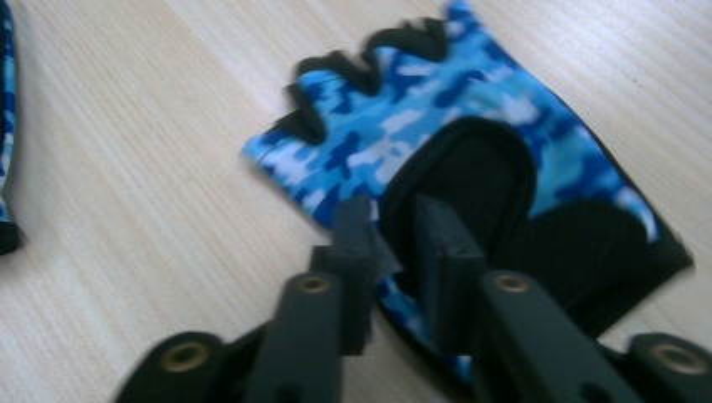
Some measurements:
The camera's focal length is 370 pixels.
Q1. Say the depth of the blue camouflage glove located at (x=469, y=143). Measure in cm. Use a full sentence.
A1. Measured from the camera, the blue camouflage glove located at (x=469, y=143) is 10.9 cm away.

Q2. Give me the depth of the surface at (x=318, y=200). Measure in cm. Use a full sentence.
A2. The surface at (x=318, y=200) is at a depth of 9.9 cm.

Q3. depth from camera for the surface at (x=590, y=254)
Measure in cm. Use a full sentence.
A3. Looking through the camera, the surface at (x=590, y=254) is about 9.7 cm away.

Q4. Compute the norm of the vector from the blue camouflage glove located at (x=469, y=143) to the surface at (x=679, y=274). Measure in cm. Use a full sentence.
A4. The estimated distance from the surface at (x=679, y=274) to the blue camouflage glove located at (x=469, y=143) is 6.8 cm.

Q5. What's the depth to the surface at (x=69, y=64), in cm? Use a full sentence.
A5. The depth at the surface at (x=69, y=64) is 13.5 cm.

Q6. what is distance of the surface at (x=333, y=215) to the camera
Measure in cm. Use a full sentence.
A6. From the look of it, the surface at (x=333, y=215) is 9.8 cm from the camera.

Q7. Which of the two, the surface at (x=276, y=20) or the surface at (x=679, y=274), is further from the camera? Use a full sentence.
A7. Comparing the surface at (x=276, y=20) with the surface at (x=679, y=274), the object at greater depth is the surface at (x=276, y=20).

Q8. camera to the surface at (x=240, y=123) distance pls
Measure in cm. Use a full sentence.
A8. The surface at (x=240, y=123) is at a depth of 13.0 cm.

